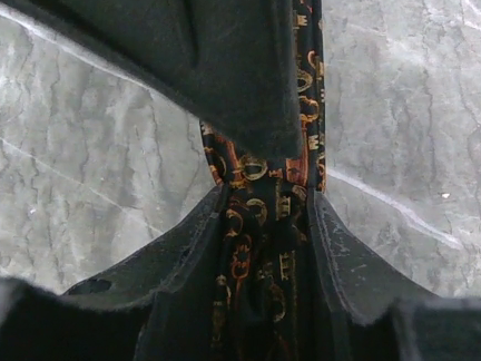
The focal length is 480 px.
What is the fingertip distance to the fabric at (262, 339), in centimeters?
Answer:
4.2 cm from the fingertips.
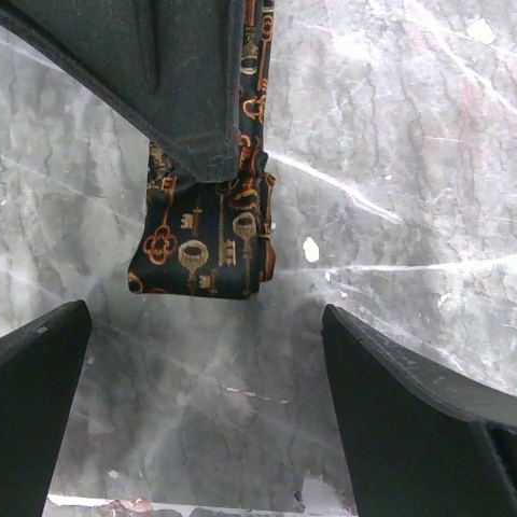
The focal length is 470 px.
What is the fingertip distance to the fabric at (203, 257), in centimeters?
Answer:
2.5 cm from the fingertips.
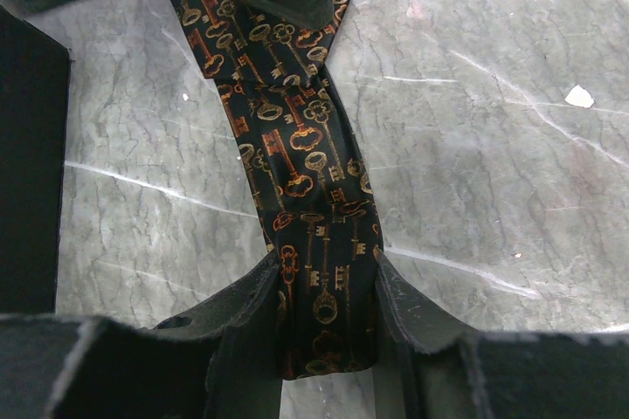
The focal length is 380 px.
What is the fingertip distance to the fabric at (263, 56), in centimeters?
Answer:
9.8 cm from the fingertips.
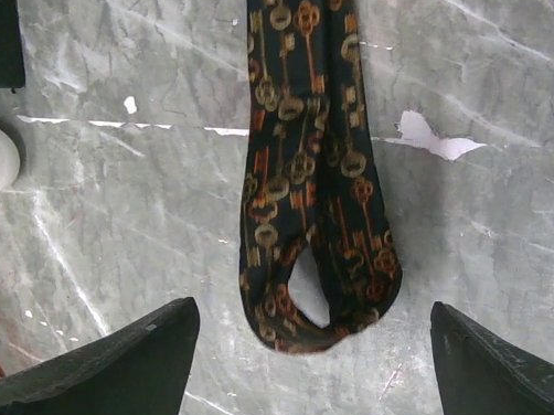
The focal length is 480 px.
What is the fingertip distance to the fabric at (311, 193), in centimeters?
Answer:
4.6 cm from the fingertips.
